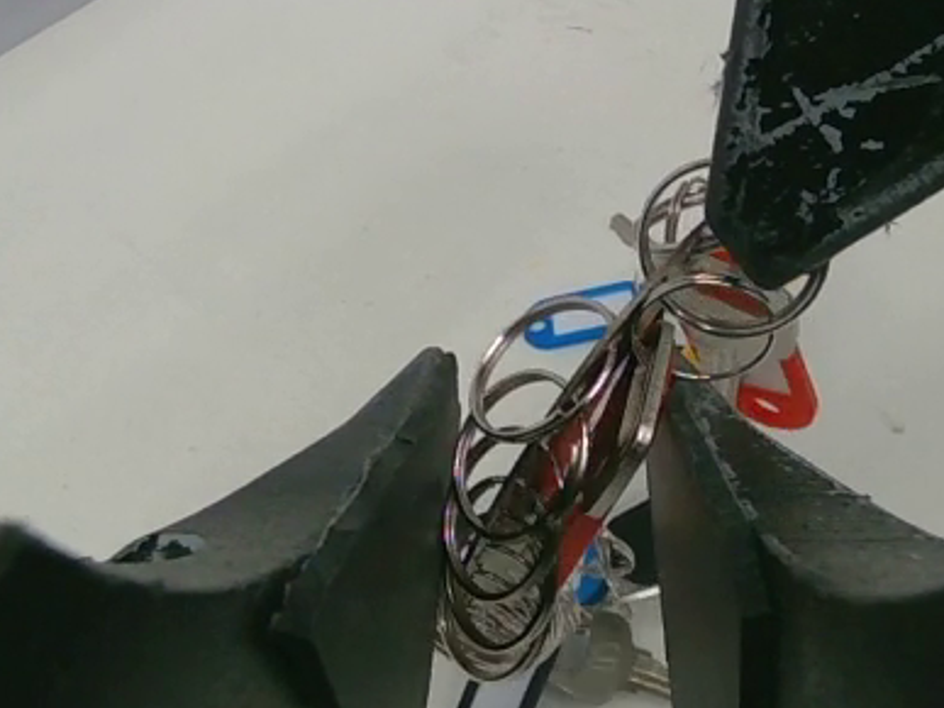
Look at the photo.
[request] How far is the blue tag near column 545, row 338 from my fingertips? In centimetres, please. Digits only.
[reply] 19.3
